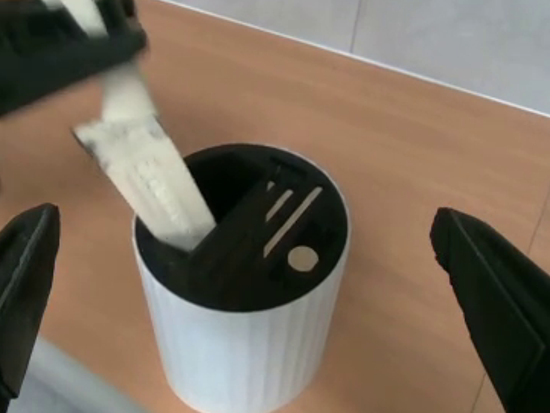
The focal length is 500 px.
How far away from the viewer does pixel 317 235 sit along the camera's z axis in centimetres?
34.1

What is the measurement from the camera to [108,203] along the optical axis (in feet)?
2.027

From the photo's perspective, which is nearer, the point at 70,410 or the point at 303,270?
the point at 303,270

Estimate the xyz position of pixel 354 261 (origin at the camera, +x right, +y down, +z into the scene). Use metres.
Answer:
(0.086, 0.062, 0.567)

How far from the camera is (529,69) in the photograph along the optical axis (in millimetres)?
676

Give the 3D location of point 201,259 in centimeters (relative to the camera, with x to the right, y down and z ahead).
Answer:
(-4.9, 3.6, 32.4)

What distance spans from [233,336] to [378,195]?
36.3 centimetres

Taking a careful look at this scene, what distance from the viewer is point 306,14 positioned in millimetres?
777

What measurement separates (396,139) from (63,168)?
18.20 inches

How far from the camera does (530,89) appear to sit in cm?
69.1

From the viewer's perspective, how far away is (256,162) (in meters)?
0.373

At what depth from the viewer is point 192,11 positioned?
2.949 ft

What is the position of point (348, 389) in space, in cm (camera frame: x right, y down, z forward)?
(6.7, 17.3, 47.0)

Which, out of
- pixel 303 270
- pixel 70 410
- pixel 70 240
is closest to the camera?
pixel 303 270

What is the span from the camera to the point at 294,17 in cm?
79.2

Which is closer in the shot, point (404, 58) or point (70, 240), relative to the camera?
point (70, 240)

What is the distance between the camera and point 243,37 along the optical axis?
86.6 cm

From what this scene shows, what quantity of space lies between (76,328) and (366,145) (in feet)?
1.451

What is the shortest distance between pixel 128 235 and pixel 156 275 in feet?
0.932

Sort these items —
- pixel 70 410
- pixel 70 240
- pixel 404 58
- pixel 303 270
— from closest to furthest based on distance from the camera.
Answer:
1. pixel 303 270
2. pixel 70 240
3. pixel 404 58
4. pixel 70 410

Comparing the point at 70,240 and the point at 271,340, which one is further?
the point at 70,240

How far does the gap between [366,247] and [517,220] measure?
0.609 feet

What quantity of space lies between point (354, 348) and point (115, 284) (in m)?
0.265
